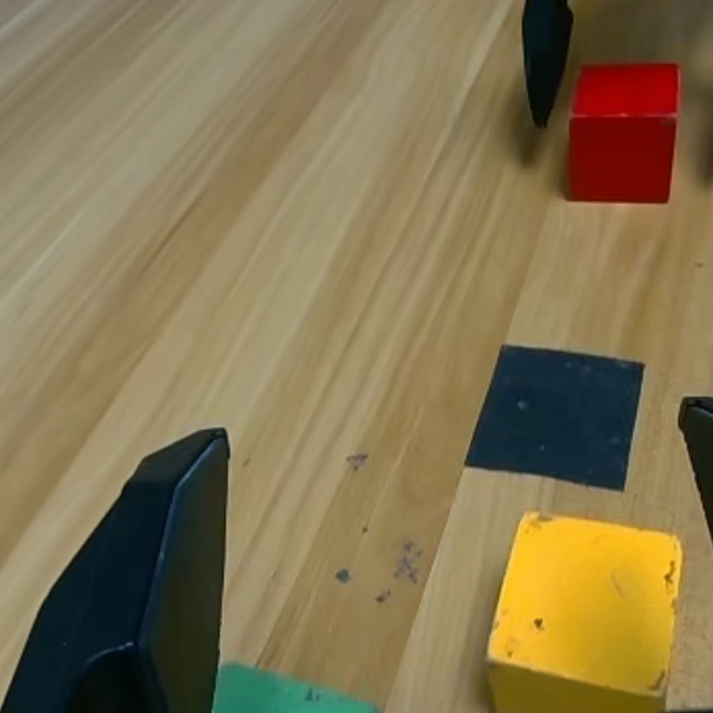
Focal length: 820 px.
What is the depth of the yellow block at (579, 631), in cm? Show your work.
Real size: about 3.8 cm
Opposite edges: (494, 616), (670, 647)
Size in the image = sqrt((670 - 494)^2 + (647 - 616)^2) = 179 px
Depth = focal length * real size / size in the image = 820 * 3.8 / 179 = 17.4 cm
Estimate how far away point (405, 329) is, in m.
0.307
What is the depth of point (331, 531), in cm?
25.3
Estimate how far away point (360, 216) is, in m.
0.355
